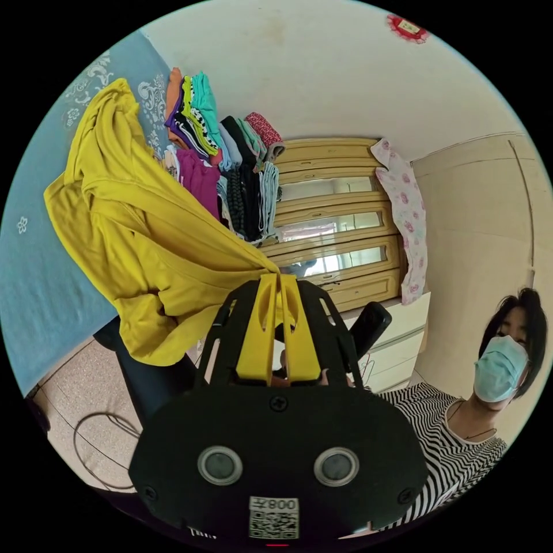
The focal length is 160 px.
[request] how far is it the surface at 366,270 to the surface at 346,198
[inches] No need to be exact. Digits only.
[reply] 35
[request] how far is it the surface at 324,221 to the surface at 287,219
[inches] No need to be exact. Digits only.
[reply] 17
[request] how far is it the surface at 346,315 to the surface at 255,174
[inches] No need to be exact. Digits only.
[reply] 70
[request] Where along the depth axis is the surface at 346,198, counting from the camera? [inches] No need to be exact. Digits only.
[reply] 64
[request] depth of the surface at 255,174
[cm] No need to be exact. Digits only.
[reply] 93
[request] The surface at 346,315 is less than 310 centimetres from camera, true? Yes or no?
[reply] Yes
